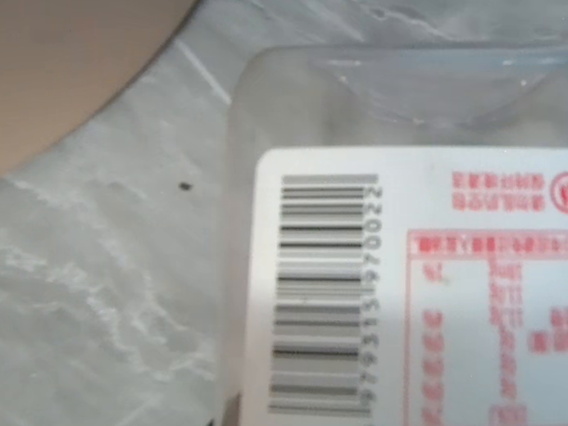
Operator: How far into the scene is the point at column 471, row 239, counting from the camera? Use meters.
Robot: 0.069 meters
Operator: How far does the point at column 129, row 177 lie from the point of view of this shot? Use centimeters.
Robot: 14.0 centimeters
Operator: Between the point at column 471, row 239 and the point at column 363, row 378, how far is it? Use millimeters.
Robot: 20 millimeters
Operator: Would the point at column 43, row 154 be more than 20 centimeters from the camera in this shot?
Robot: nope
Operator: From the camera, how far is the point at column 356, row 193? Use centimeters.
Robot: 7.4 centimeters
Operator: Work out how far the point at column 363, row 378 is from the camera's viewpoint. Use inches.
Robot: 2.8 inches
